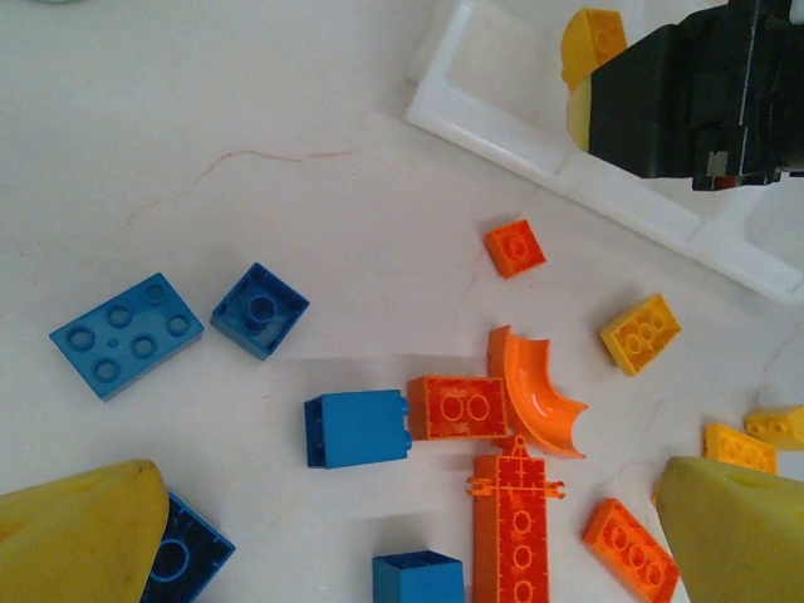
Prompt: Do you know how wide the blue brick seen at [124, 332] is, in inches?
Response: 1.3 in.

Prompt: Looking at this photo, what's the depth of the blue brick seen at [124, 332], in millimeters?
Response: 200 mm.

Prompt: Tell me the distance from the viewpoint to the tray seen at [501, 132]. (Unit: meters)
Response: 0.313 m.

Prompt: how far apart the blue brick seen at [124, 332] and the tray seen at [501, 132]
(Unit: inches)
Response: 9.5 in.

